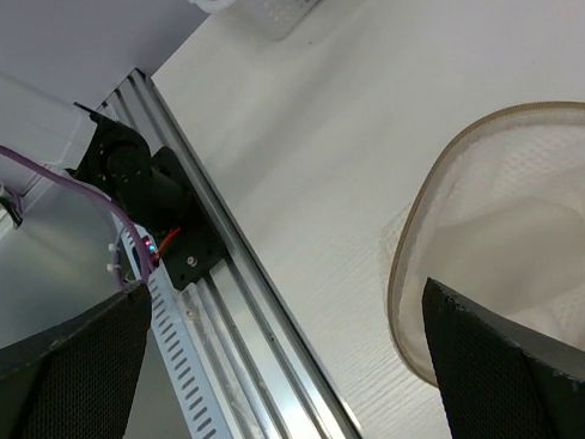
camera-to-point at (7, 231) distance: 75 centimeters
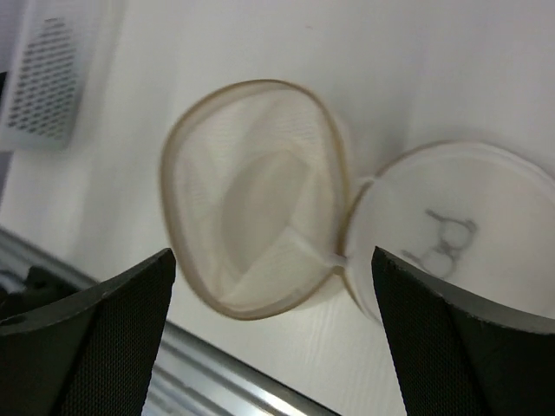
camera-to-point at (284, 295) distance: 26 centimeters
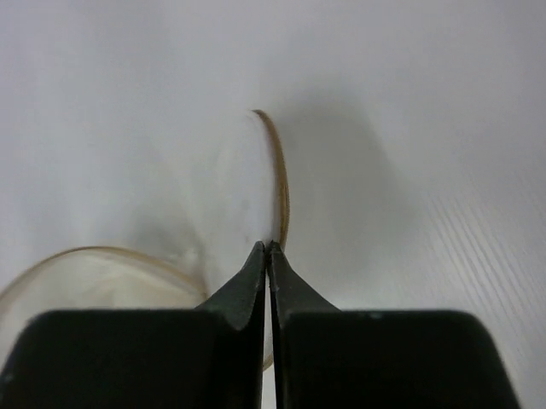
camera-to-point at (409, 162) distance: 24 centimeters
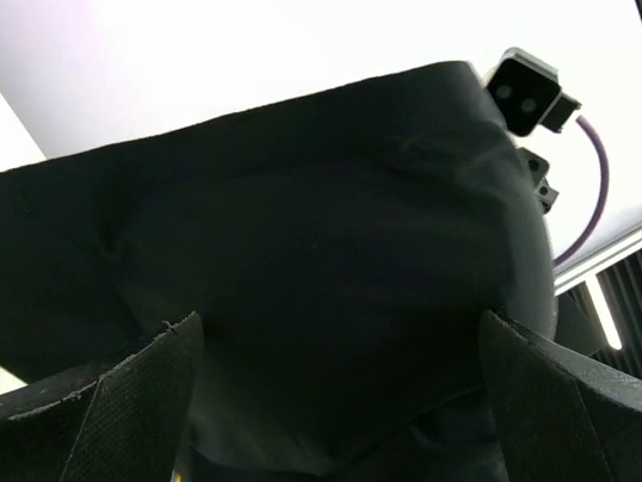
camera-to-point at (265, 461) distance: 17 centimeters
